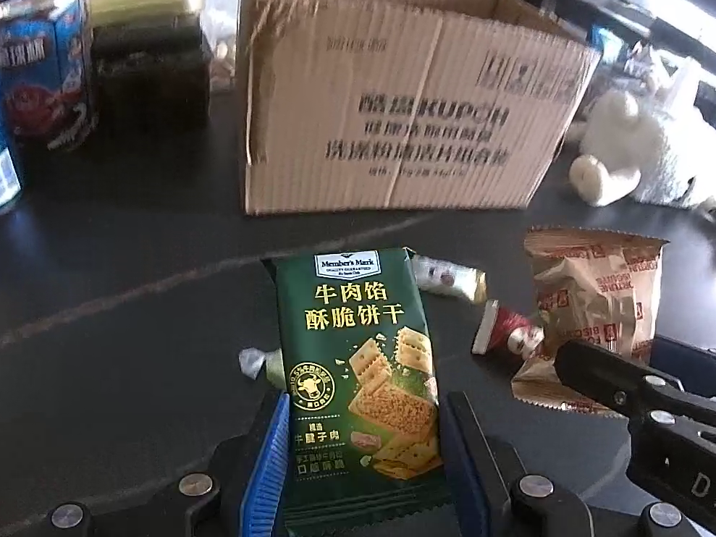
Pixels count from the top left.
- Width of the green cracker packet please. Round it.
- About 4 centimetres
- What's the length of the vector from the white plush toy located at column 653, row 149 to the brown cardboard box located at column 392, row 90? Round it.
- About 31 centimetres
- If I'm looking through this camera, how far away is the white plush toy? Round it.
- About 37 centimetres
